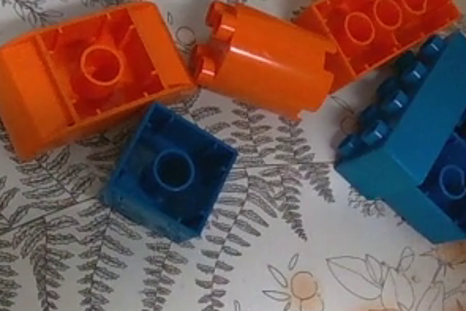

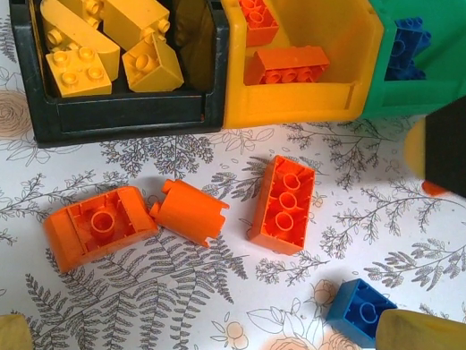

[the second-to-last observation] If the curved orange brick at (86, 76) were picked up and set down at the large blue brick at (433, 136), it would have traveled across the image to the right.
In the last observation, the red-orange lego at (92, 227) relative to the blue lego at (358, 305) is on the left.
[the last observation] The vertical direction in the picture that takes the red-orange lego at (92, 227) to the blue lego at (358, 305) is down.
